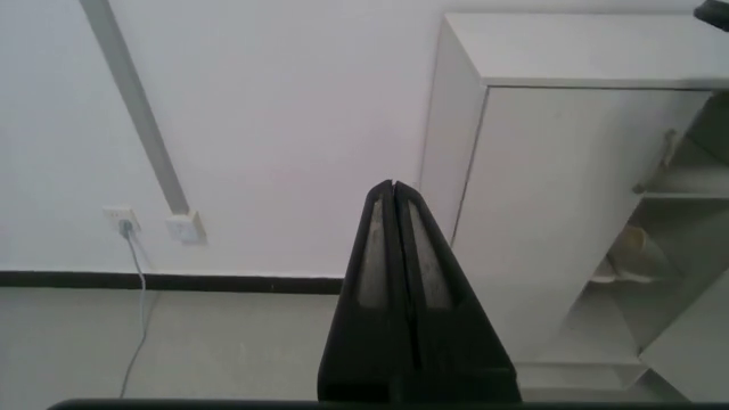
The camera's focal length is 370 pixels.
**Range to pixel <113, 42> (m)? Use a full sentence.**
Pixel <113, 42> lies at roughly 0.559 m from the camera.

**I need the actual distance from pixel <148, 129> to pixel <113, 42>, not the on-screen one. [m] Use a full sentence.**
Between pixel <148, 129> and pixel <113, 42>, the distance is 0.144 m.

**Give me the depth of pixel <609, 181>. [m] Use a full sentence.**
In this image, the depth of pixel <609, 181> is roughly 0.425 m.

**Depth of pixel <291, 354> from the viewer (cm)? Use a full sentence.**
The camera is separated from pixel <291, 354> by 84.9 cm.

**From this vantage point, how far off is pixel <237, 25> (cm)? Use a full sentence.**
Looking through the camera, pixel <237, 25> is about 55.0 cm away.

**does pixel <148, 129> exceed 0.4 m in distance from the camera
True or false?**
True.

